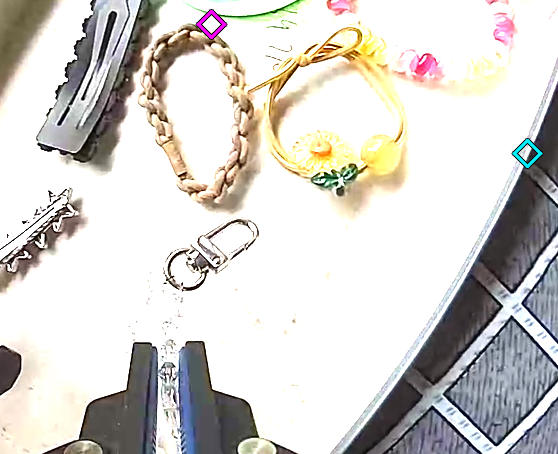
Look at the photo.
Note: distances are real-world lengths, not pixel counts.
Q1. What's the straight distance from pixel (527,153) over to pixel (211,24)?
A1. Approx. 121 mm.

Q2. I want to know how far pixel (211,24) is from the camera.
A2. Approx. 172 mm.

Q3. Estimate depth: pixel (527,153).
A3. Approx. 130 mm.

